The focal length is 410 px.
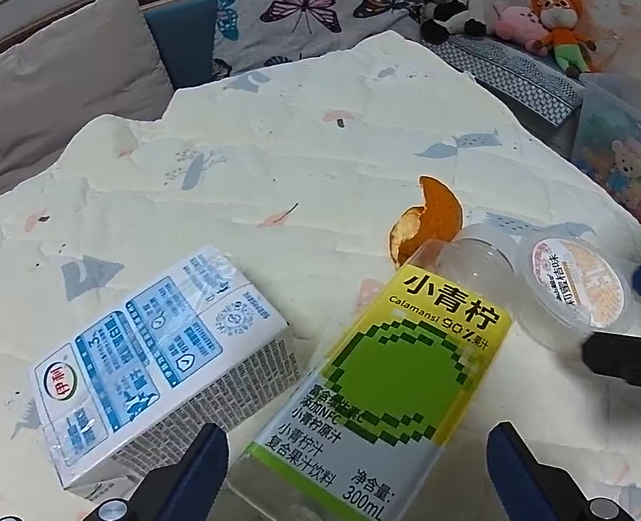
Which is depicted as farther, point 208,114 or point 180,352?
point 208,114

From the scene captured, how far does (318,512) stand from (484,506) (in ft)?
0.258

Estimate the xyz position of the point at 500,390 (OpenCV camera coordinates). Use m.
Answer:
(0.083, 0.058, 0.168)

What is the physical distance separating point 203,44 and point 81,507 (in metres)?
1.087

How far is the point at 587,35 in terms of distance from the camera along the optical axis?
836 mm

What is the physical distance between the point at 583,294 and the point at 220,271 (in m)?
0.171

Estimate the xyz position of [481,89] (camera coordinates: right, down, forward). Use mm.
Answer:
(160, -183, 375)

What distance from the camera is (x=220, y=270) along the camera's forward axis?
0.554 ft

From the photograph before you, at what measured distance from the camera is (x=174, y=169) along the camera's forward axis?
0.308 m

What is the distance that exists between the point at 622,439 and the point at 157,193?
332mm

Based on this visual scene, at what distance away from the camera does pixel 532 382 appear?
0.554 ft

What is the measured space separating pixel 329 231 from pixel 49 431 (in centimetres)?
18.5

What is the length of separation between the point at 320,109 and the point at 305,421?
1.000 ft

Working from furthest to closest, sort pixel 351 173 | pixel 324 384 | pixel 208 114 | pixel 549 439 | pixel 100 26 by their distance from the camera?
pixel 100 26
pixel 208 114
pixel 351 173
pixel 549 439
pixel 324 384

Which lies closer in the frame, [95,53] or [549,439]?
[549,439]

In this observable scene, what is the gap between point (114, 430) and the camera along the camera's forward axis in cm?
12.2

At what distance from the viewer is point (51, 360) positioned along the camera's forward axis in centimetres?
14.3

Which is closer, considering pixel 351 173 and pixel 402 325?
pixel 402 325

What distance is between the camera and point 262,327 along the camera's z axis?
147 mm

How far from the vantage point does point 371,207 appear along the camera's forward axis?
0.858 feet

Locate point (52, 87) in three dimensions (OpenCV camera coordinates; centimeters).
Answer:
(-62.5, -42.8, 74.1)

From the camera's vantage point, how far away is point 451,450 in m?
0.150

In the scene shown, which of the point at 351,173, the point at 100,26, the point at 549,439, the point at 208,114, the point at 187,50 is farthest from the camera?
the point at 187,50
